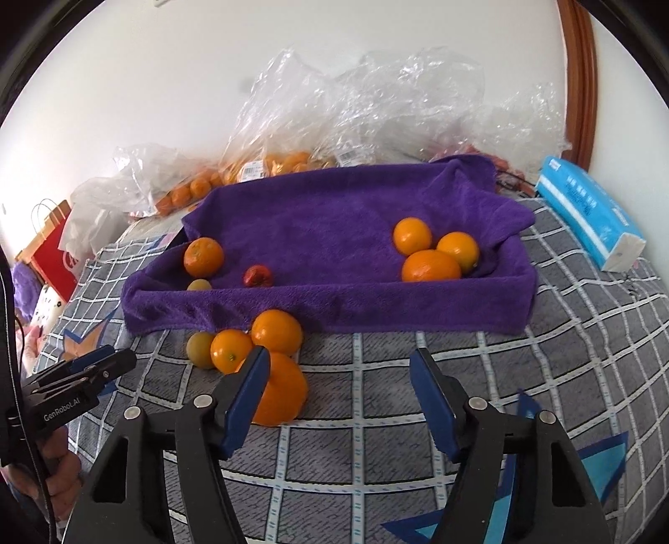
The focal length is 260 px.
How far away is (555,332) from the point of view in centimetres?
13.4

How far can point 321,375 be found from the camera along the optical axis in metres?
0.153

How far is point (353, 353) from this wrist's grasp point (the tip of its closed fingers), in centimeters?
3.5

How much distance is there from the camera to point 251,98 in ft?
1.003

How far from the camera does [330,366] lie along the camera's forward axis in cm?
15.8

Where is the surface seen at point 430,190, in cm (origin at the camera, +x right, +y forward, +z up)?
(10.7, 27.2, 11.0)

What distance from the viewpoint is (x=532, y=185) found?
0.921ft

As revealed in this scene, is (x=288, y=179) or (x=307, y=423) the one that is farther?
(x=288, y=179)

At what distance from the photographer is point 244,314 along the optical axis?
0.171 m

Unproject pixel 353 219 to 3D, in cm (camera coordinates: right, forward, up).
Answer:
(1.5, 26.0, 6.8)

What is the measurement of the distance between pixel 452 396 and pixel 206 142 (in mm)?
569

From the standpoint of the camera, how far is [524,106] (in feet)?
0.851

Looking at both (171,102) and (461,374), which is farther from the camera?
(171,102)

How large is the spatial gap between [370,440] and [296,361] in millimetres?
71

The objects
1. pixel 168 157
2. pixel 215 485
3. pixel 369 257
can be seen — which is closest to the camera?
pixel 215 485

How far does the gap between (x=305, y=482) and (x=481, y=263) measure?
196 millimetres

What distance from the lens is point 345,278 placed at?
0.661 ft

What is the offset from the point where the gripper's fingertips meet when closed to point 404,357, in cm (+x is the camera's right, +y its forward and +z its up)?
(4.1, 2.7, -0.9)

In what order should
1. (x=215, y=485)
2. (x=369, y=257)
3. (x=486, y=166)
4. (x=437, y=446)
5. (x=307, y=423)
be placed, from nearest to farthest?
(x=215, y=485)
(x=437, y=446)
(x=307, y=423)
(x=369, y=257)
(x=486, y=166)

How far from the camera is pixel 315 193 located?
30.5 centimetres

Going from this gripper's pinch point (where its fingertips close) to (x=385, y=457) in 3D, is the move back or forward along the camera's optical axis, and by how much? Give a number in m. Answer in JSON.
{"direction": "back", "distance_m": 0.018}

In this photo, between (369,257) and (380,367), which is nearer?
(380,367)

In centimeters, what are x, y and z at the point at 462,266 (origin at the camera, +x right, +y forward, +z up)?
(9.0, 17.2, 1.3)

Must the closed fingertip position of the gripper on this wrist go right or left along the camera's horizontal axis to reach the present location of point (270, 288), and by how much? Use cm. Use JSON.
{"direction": "left", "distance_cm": 4.5}

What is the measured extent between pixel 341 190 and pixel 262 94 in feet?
0.701

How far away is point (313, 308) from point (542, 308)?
17.1 cm

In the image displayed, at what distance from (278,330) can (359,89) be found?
32.8 centimetres
